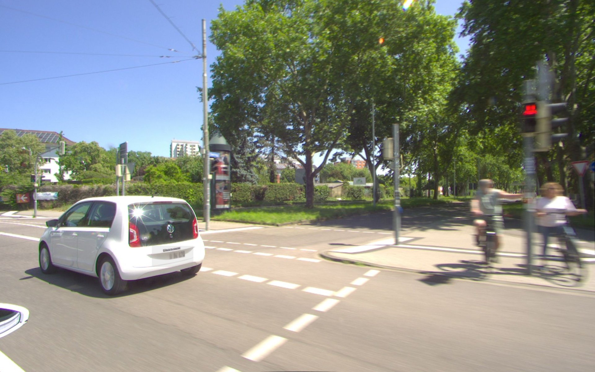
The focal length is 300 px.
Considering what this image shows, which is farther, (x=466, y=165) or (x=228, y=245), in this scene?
(x=466, y=165)

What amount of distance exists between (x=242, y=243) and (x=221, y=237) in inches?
61.3

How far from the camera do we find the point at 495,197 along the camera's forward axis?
631 cm

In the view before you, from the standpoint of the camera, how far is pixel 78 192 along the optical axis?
97.5 feet

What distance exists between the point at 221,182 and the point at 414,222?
37.9ft

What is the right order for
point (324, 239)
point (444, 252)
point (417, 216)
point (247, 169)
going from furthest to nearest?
point (247, 169)
point (417, 216)
point (324, 239)
point (444, 252)

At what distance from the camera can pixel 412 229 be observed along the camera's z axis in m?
13.5

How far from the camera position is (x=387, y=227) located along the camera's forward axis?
14.6 meters

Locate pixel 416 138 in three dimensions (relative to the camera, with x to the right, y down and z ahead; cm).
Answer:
(1896, -821, 4886)

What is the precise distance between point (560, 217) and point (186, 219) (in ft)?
22.9

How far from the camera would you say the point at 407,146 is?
2070 inches

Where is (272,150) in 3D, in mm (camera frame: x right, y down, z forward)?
(-4384, -6785, 52082)

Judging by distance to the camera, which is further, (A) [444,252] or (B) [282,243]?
(B) [282,243]

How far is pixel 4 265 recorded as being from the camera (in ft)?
21.2

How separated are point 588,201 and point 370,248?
1896 centimetres

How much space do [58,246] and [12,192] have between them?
3353 cm

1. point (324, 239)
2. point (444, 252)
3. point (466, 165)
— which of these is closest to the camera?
point (444, 252)

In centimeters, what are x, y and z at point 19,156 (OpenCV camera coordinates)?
(-5746, -707, 6271)

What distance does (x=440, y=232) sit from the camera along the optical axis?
40.2ft

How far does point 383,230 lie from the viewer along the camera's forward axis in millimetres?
13302

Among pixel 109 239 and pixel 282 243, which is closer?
pixel 109 239

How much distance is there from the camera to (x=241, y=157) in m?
43.9

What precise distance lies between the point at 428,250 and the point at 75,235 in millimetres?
8099
